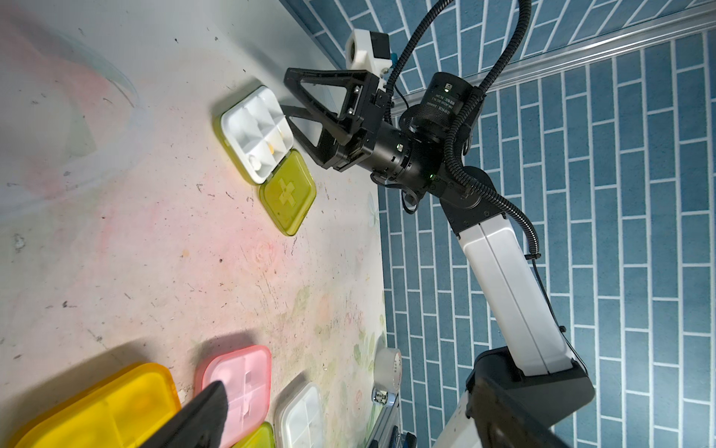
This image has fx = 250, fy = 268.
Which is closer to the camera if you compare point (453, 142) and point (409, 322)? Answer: point (453, 142)
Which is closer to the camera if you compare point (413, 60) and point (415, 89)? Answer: point (413, 60)
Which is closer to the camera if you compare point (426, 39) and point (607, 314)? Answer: point (426, 39)
